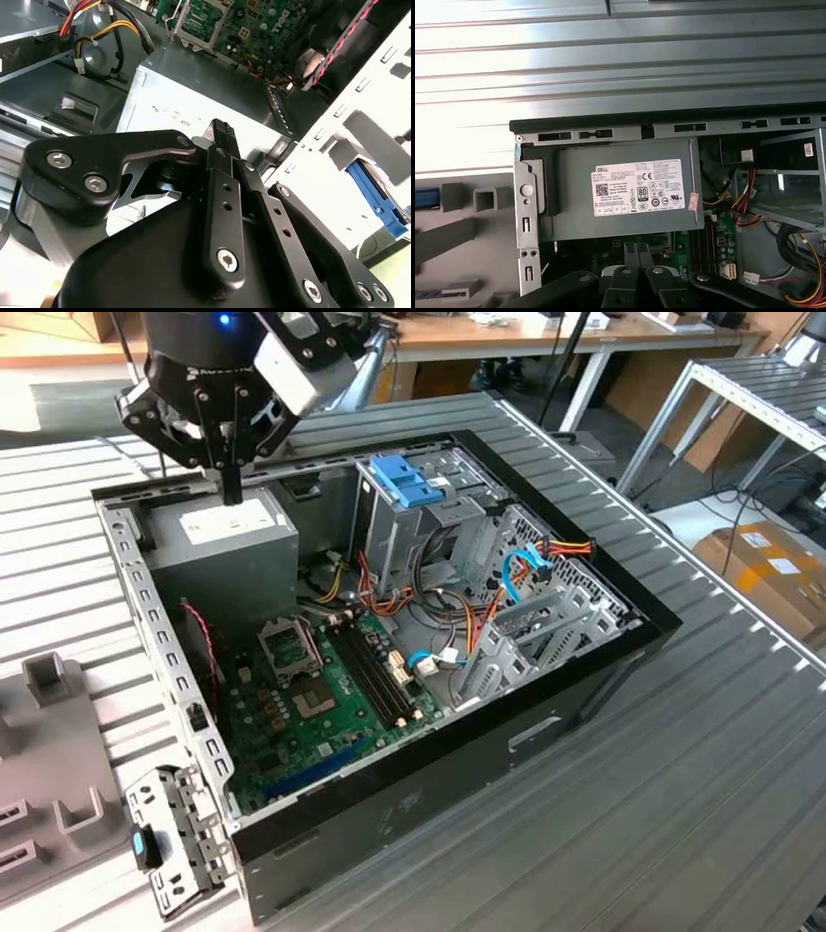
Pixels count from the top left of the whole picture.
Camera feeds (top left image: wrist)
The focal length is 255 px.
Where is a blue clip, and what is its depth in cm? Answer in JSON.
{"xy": [379, 199], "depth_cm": 30.1}
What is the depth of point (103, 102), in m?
0.306
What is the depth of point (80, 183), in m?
0.069
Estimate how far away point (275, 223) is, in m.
0.086
